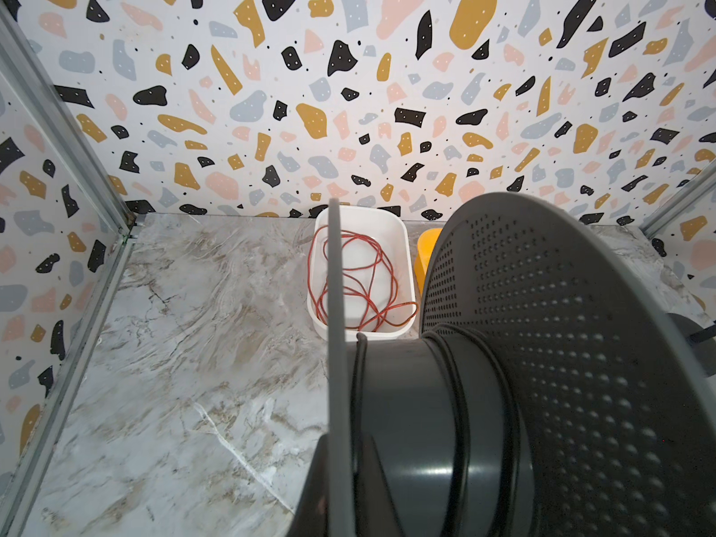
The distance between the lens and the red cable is 51 cm.
